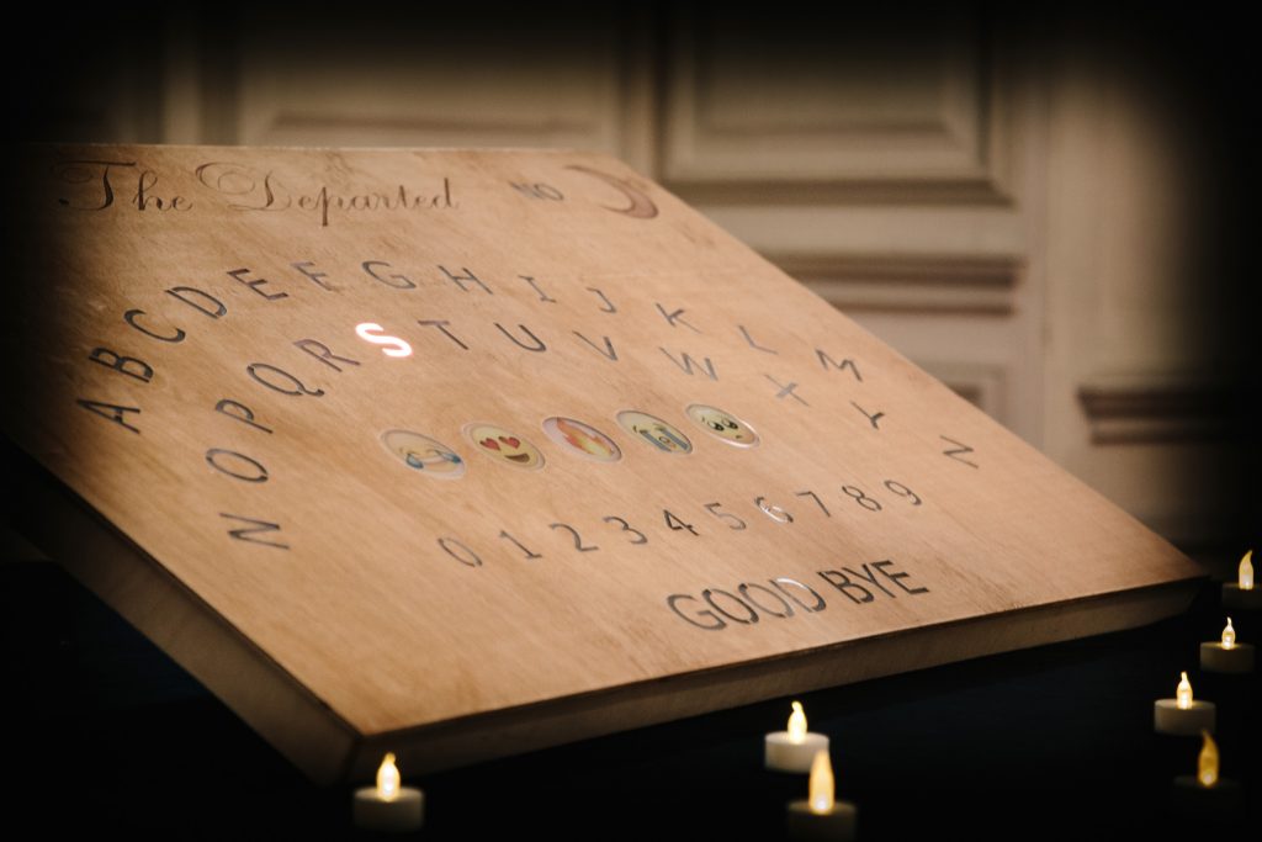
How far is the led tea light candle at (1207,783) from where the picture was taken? 1.50m
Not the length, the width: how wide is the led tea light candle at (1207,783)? 0.04m
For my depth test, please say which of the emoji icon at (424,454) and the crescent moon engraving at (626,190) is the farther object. The crescent moon engraving
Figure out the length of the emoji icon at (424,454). 0.05m
